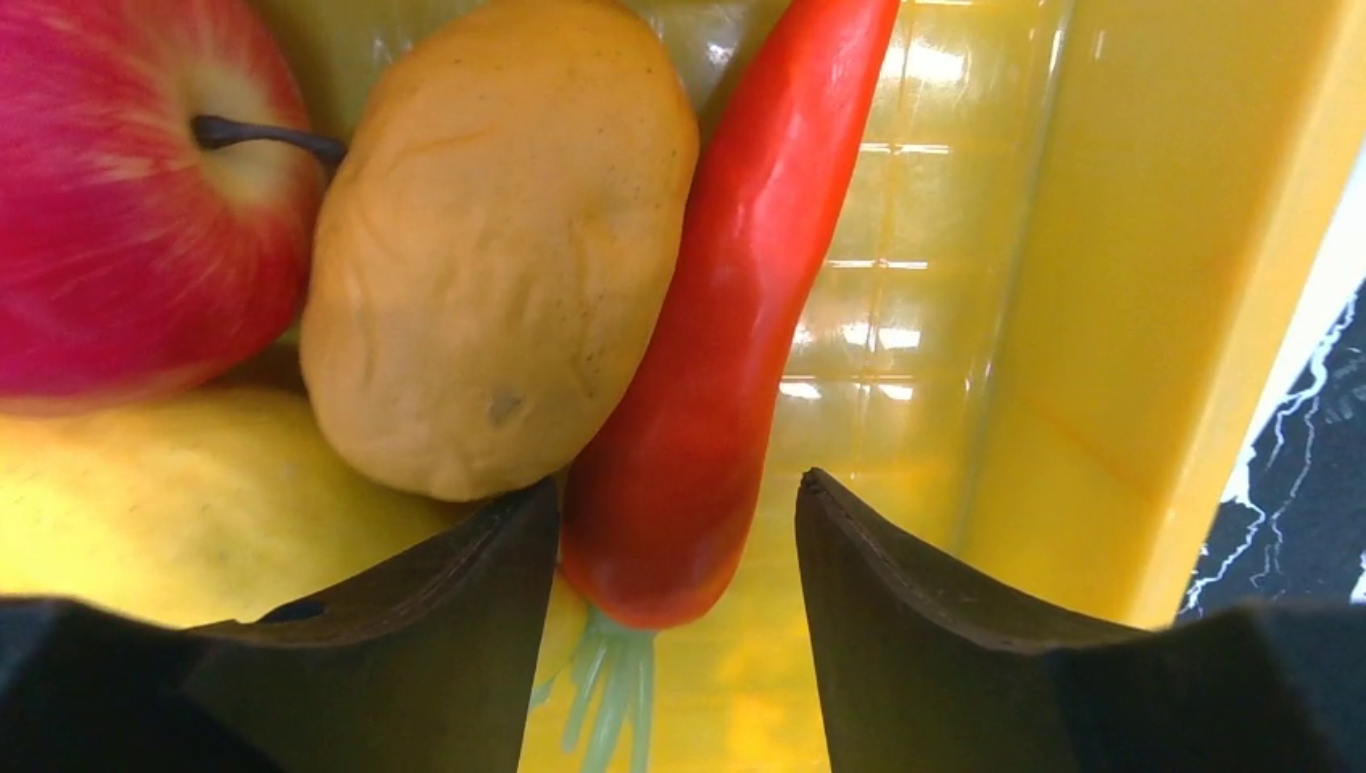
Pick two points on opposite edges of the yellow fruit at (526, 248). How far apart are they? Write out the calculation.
Real size ~ 5.1 cm
Edges: (326, 199), (667, 284)
Apparent size = sqrt((667 - 326)**2 + (284 - 199)**2) = 351 px
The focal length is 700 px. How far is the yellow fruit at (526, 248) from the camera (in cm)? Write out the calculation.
Distance = focal length * real size / apparent size = 700 * 5.1 / 351 = 10.2 cm
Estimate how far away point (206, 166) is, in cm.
10.0
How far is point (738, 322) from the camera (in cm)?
12.9
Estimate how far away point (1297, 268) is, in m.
0.104
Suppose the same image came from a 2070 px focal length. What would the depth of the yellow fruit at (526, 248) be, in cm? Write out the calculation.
Distance = focal length * real size / apparent size = 2070 * 5.1 / 351 = 30.1 cm
